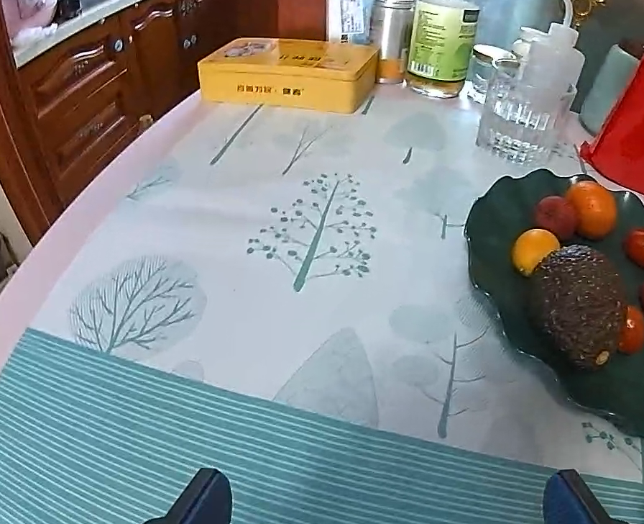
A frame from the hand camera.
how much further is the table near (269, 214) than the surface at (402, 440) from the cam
4.8 inches
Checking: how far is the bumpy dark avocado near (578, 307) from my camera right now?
7.8 inches
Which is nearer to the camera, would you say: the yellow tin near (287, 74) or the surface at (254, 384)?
The surface at (254, 384)
